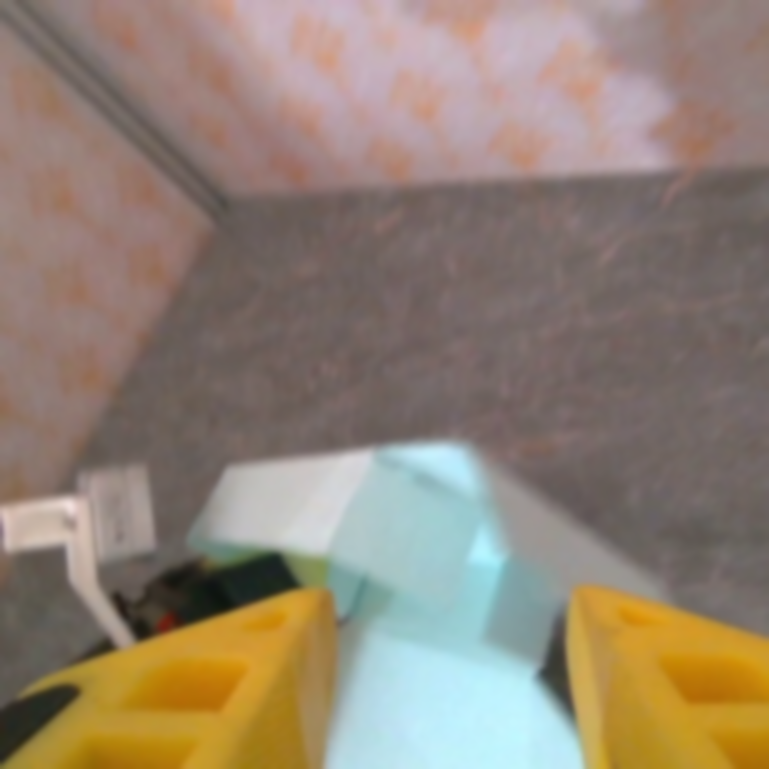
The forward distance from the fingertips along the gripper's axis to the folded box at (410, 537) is 3.8 inches.
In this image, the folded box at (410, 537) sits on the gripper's left.
